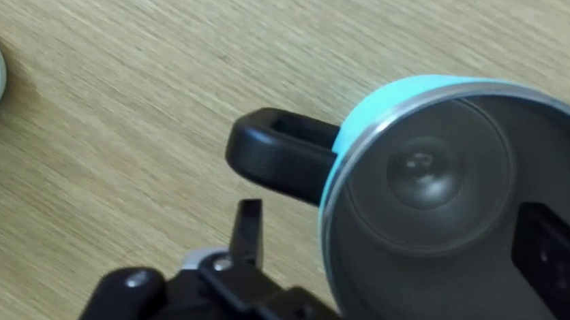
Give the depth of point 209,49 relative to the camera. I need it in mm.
I'd say 250 mm.
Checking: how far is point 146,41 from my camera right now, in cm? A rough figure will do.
Its depth is about 25 cm.
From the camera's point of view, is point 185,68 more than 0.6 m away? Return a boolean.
False
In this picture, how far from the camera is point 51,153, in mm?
Roughly 272 mm from the viewpoint.
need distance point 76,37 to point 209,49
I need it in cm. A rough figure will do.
It comes to 7 cm.
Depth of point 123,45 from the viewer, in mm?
Approximately 256 mm.
